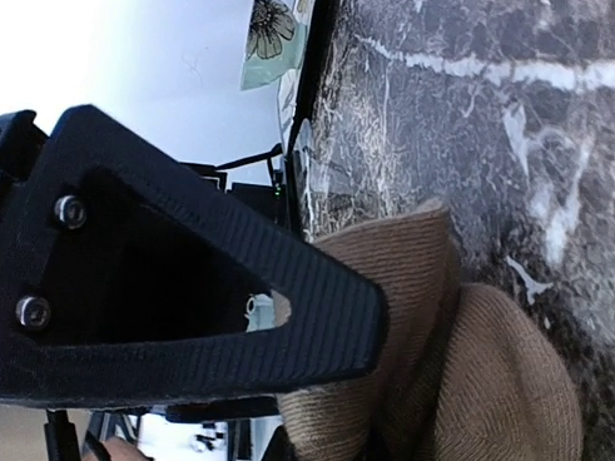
Could you estimate how far the point at (284, 169) is from the camera in centimeters? Return JSON.
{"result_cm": 49.4}
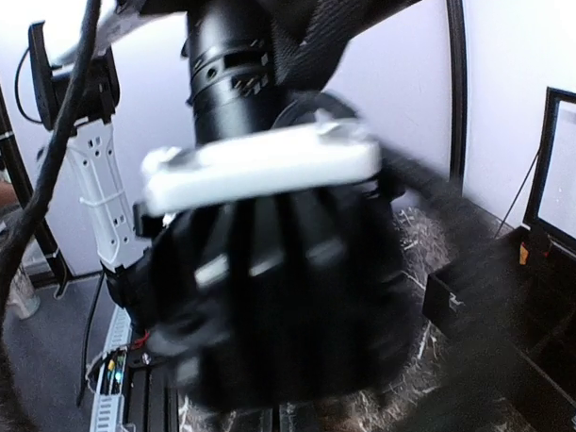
Could you estimate how far the point at (502, 214) is from the camera in centimeters? Return JSON.
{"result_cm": 66.3}
